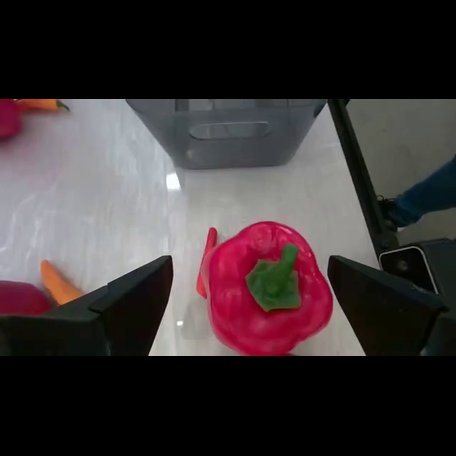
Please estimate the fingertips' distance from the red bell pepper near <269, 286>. 1.2 centimetres.
